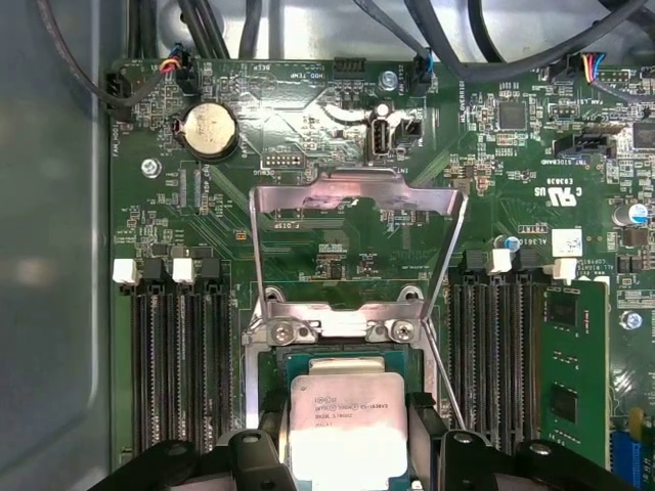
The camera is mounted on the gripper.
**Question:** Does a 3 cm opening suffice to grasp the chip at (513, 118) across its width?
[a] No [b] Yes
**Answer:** b

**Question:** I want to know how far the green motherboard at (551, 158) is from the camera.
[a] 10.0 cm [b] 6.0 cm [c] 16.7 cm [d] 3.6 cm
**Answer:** c

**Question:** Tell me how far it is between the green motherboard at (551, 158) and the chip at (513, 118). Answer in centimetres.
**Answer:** 2.3 cm.

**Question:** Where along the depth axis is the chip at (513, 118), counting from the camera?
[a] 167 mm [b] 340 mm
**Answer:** a

